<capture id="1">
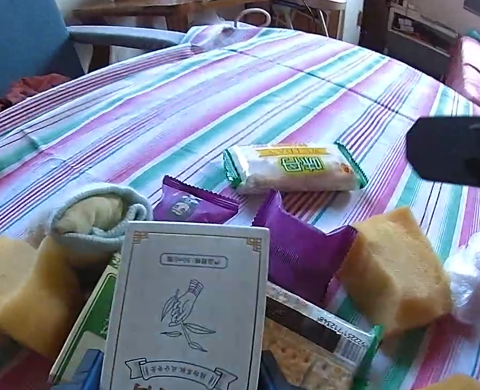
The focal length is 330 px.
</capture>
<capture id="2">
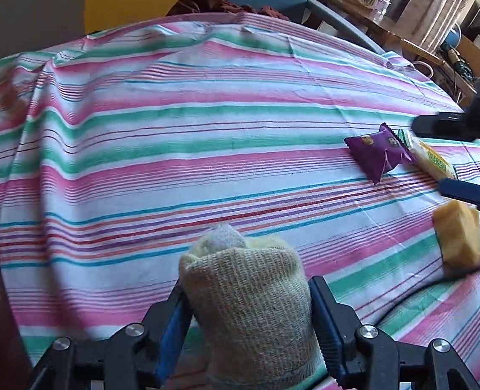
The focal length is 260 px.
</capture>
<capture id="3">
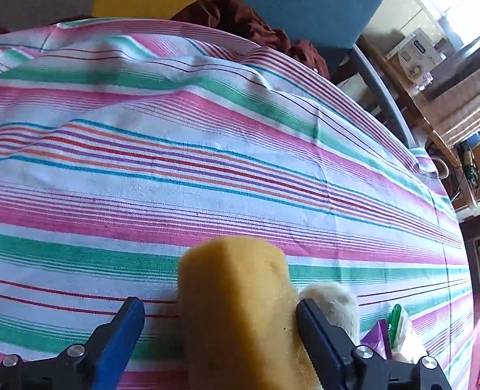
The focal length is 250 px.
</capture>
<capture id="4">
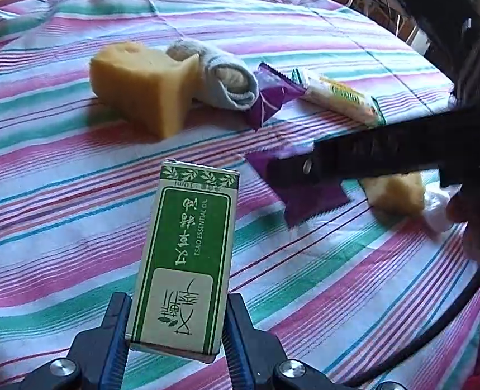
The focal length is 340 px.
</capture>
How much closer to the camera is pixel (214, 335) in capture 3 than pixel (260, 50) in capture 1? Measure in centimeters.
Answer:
42.3 cm
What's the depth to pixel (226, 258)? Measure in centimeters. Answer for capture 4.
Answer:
11.2 cm
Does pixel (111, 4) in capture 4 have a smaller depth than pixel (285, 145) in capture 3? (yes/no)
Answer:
no
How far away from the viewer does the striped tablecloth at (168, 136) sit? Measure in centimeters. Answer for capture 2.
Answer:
20.5 cm
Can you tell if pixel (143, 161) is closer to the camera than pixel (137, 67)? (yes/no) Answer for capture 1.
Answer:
yes
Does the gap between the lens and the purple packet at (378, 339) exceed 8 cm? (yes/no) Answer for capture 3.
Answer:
yes
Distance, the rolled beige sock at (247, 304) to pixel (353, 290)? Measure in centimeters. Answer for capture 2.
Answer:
10.9 cm
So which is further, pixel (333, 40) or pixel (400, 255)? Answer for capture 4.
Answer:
pixel (333, 40)
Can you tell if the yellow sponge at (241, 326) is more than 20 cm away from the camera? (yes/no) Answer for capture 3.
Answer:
no
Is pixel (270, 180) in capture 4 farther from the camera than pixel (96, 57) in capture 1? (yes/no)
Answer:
no
